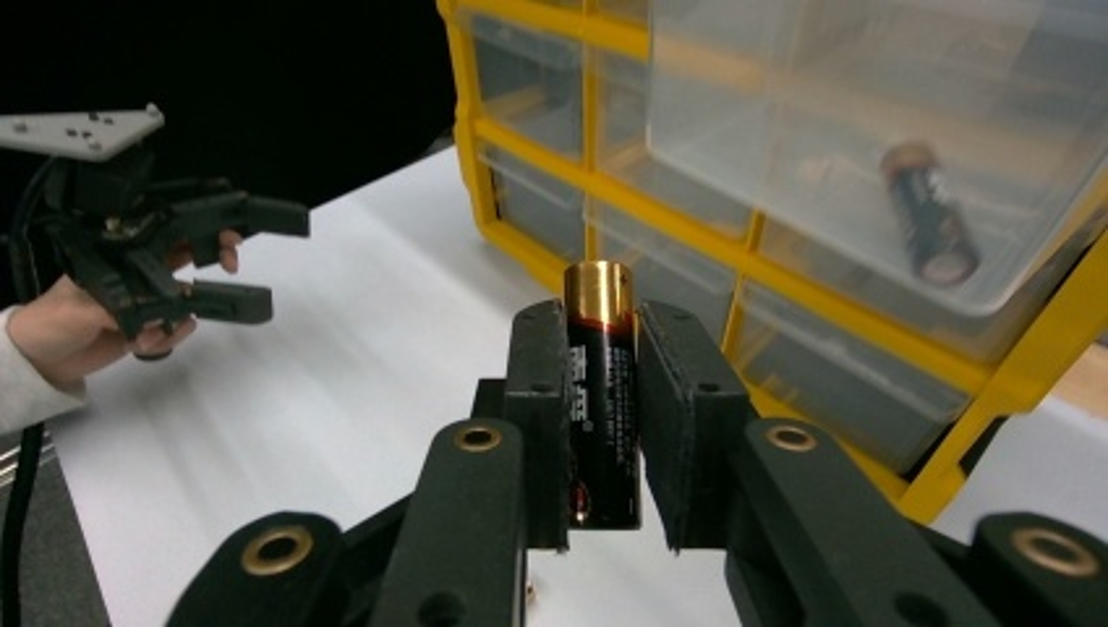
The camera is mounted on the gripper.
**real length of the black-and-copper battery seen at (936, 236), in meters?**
0.036 m.

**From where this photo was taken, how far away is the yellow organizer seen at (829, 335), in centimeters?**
27.9 cm.

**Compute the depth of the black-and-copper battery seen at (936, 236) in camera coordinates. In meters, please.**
0.134 m.

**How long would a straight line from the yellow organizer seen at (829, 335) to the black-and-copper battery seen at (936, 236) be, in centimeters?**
15.5 cm.

